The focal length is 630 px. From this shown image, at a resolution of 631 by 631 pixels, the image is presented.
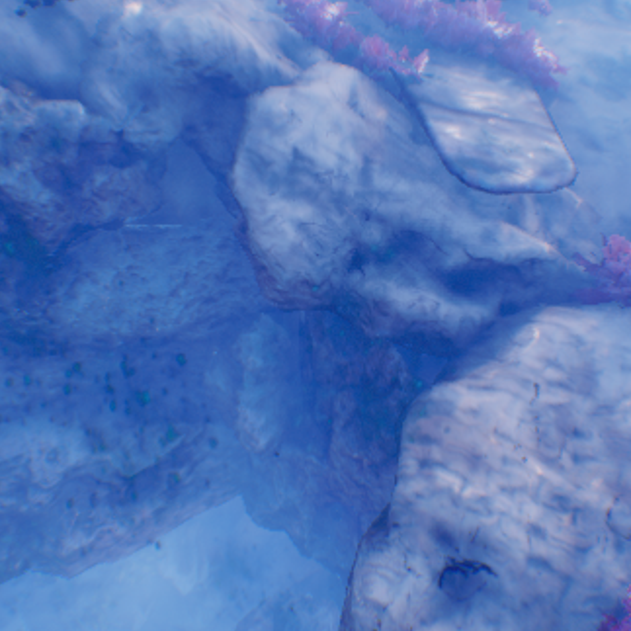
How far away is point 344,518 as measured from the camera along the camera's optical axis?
11.9 m

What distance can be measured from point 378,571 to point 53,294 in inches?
246

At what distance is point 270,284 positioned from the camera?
8467 millimetres

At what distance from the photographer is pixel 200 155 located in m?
9.48

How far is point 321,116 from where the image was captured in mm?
8459

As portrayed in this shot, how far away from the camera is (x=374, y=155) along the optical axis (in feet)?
28.2

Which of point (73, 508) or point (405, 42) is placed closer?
point (405, 42)

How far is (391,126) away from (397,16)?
244 centimetres

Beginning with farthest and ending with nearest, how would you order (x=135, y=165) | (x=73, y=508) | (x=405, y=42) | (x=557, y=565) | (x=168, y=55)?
(x=73, y=508)
(x=405, y=42)
(x=135, y=165)
(x=168, y=55)
(x=557, y=565)

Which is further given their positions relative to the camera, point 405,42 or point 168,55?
point 405,42

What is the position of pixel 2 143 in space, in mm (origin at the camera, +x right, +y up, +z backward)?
(-3743, 2111, -7657)

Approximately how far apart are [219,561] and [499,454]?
1164cm

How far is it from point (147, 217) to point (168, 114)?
6.16 feet

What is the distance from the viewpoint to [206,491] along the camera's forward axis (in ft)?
40.5

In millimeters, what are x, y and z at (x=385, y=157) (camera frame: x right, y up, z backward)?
(1009, 2263, -8597)

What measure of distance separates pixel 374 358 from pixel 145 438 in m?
5.00

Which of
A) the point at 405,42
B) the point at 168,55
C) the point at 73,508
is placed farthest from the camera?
the point at 73,508

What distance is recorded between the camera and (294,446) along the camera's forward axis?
36.6ft

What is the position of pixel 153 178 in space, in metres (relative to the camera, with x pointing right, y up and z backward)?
(-2.42, 2.11, -9.47)

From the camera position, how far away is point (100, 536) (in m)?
11.0

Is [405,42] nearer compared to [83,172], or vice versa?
[83,172]

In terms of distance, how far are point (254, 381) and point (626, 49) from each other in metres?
8.84

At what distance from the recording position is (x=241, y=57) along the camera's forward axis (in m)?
8.54
